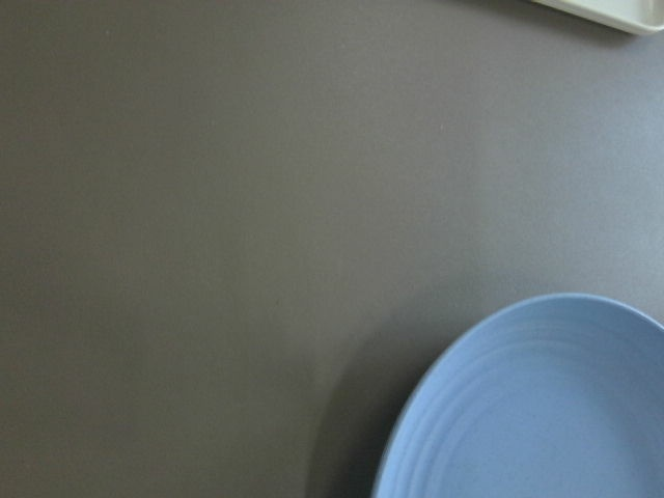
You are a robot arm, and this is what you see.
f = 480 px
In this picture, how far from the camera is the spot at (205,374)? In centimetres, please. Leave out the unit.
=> 20.5
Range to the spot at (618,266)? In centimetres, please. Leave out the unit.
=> 28.8
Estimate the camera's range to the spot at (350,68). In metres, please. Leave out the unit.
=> 0.255
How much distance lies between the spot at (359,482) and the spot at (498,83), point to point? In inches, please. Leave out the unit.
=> 9.1
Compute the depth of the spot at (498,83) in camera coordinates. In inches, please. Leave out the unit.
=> 11.2
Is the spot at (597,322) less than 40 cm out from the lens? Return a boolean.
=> True
